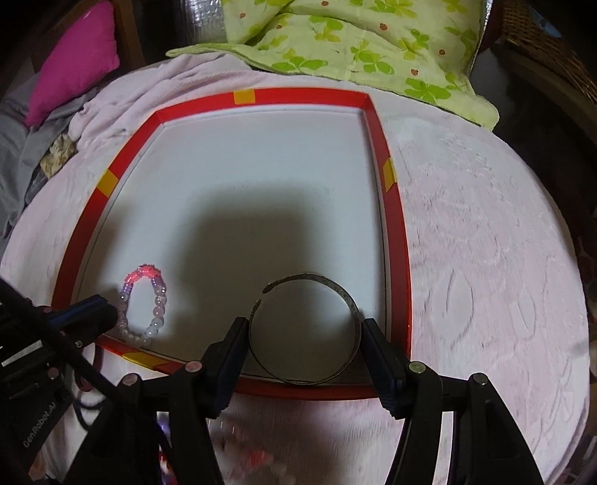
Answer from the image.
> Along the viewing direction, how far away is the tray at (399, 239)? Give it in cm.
12.7 cm
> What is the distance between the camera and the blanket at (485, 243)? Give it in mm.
166 mm
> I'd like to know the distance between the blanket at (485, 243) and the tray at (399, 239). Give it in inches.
4.8 in
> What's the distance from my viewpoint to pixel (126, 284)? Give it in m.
0.131 m
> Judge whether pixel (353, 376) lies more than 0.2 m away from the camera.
no
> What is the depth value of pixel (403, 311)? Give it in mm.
110 mm
